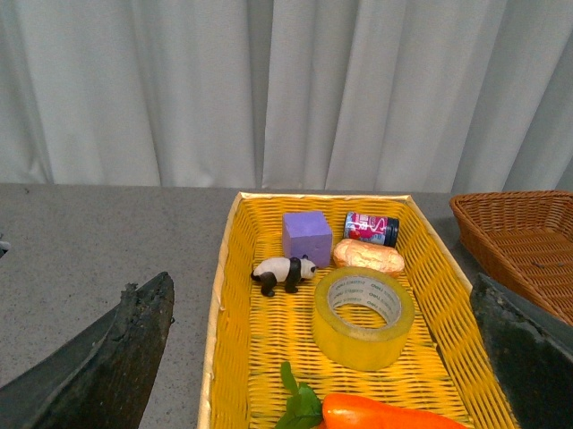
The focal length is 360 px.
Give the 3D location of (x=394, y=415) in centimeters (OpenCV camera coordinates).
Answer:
(9.6, 17.2, 31.3)

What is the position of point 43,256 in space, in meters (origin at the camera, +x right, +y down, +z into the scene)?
(-0.353, 0.052, 0.515)

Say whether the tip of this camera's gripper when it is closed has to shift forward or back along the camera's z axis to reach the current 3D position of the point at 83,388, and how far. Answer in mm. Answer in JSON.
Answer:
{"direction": "back", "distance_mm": 39}

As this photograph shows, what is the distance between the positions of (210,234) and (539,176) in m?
0.685

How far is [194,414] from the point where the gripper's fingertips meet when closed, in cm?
30.6

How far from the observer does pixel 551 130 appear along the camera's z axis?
68.4 cm

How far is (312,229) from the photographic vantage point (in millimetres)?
483

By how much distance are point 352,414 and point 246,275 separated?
22.4 centimetres

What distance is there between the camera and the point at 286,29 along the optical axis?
0.532 metres

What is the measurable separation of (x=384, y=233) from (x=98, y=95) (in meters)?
0.514

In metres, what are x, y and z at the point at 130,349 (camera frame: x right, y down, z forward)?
(-0.033, 0.027, 0.076)

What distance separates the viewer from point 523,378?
0.079 meters

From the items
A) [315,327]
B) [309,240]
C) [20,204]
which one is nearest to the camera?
[315,327]

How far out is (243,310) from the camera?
423 millimetres

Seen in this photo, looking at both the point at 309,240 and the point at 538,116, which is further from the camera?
the point at 538,116

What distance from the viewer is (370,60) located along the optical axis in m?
0.568

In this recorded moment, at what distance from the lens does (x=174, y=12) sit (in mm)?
539

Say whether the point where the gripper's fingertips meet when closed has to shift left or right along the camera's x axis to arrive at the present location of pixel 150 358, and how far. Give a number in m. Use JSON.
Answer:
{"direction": "left", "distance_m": 0.043}

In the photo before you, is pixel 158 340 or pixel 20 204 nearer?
pixel 158 340

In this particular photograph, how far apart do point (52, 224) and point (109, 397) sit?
617 millimetres

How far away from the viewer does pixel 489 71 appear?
62.7cm

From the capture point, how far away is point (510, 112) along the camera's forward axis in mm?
657

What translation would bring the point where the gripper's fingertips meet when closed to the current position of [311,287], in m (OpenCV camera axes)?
(0.024, 0.072, 0.379)

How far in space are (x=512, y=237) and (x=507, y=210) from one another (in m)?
0.047

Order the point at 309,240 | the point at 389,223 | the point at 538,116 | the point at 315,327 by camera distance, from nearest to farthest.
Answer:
the point at 315,327 < the point at 309,240 < the point at 389,223 < the point at 538,116

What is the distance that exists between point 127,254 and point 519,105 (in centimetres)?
72.0

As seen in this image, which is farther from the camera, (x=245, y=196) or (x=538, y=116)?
(x=538, y=116)
